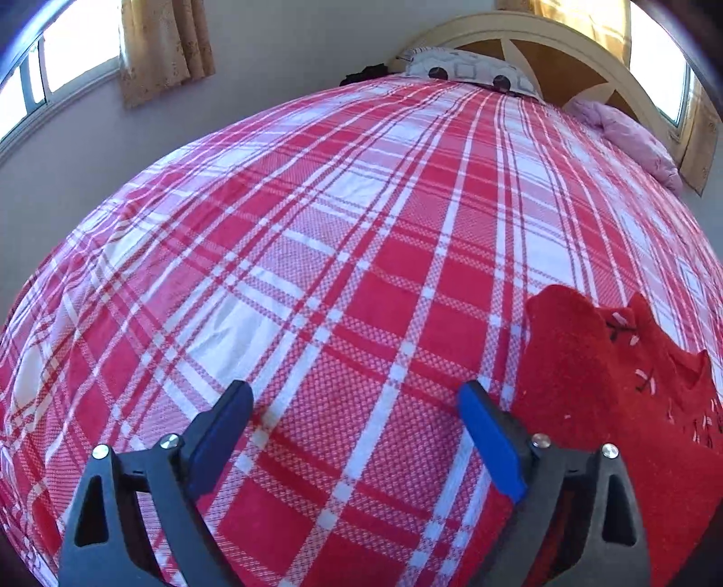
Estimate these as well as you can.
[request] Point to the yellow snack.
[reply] I can't tell, because I don't see any yellow snack.
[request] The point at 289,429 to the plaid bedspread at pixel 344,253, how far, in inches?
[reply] 4.3 inches.
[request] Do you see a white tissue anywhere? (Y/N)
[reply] N.
